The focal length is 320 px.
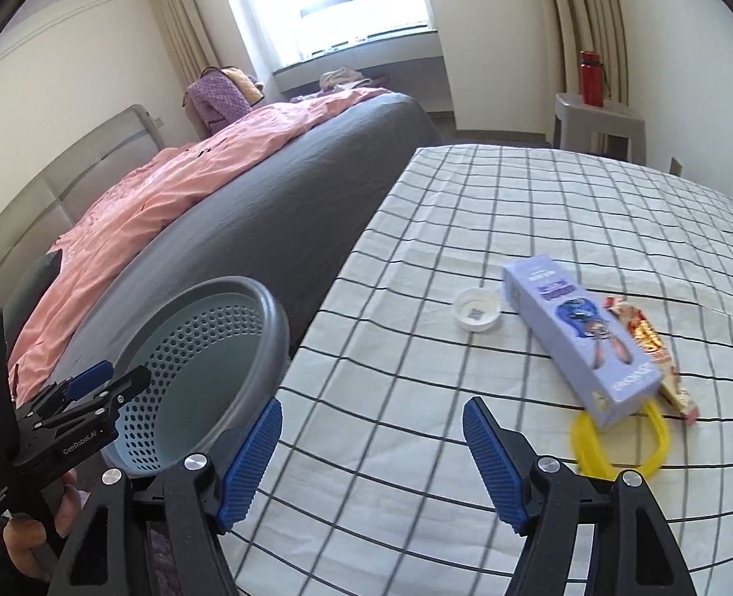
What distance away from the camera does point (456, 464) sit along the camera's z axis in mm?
168

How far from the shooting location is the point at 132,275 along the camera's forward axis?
0.43 meters

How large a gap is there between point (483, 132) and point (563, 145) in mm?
1111

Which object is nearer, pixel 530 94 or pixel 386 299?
pixel 386 299

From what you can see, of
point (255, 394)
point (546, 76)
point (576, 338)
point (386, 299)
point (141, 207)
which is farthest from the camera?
point (546, 76)

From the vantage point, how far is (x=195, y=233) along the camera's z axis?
47.6 cm

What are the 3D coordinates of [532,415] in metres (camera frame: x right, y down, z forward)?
(0.110, 0.076, 0.176)

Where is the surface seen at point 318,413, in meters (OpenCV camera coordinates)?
(-0.034, 0.080, 0.208)

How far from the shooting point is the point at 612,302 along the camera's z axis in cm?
20.0

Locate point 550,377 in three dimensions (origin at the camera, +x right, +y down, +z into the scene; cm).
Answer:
(13.1, 5.5, 19.1)

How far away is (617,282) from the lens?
8.63 inches

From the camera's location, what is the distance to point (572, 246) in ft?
0.89

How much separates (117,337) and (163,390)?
107 millimetres

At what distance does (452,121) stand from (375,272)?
2.19 metres

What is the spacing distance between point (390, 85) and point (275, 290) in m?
2.21

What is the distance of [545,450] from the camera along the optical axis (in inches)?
6.17

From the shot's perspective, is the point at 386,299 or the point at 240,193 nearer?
the point at 386,299

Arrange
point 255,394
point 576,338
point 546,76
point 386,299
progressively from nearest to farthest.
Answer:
point 576,338
point 255,394
point 386,299
point 546,76

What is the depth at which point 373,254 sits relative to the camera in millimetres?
316

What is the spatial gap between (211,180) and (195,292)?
1.111 ft

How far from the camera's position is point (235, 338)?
1.342 feet

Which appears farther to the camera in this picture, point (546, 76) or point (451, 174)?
point (546, 76)

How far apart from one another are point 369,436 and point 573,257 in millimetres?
253
